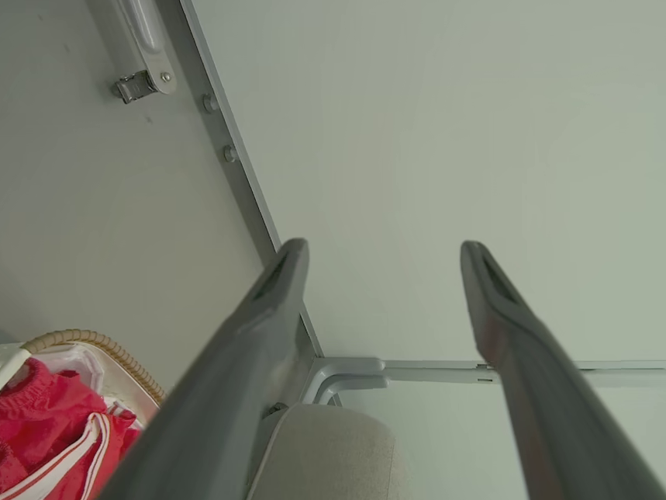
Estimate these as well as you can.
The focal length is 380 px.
Operator: Along the optical axis, what's the offset from the clothing at (32, 438) to the spot at pixel (461, 464)? Answer in cm. Round it.
Robot: Around 73cm.
Operator: The spot at pixel (347, 394) vs the spot at pixel (459, 130): is the first one nearer the camera?
Robot: No.
Operator: Tell me how far into the scene the spot at pixel (502, 492) sits, measured from the camera. Answer in cm. Round it.
Robot: Around 108cm.
Operator: I need to know if the spot at pixel (398, 12) is closer than 20cm to the camera.
Robot: No.
Operator: Which of the spot at pixel (146, 262) and the spot at pixel (38, 376) is at the greater distance from the camera?
Robot: The spot at pixel (146, 262).
